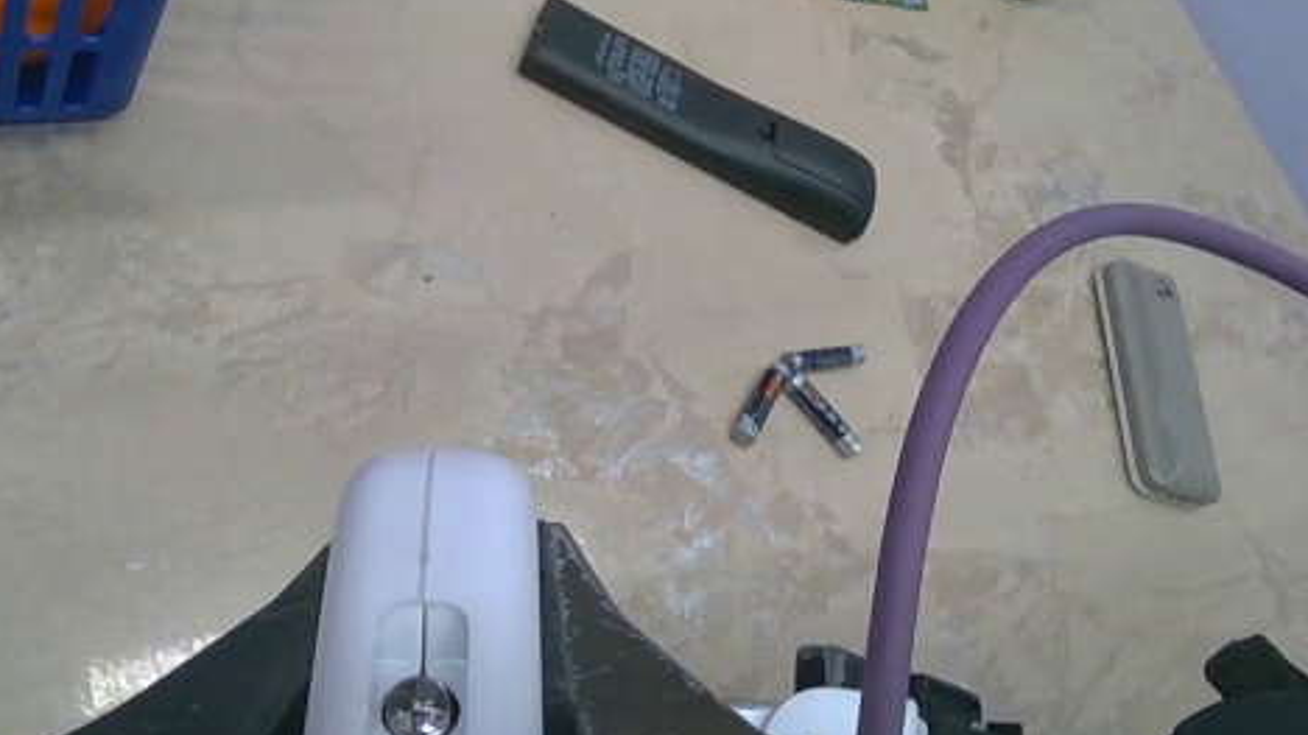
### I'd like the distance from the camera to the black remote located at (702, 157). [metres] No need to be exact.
0.50 m.

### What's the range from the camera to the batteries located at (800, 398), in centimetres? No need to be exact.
47 cm.

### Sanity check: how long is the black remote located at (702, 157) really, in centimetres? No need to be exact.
18 cm.

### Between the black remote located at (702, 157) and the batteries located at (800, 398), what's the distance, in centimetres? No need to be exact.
12 cm.

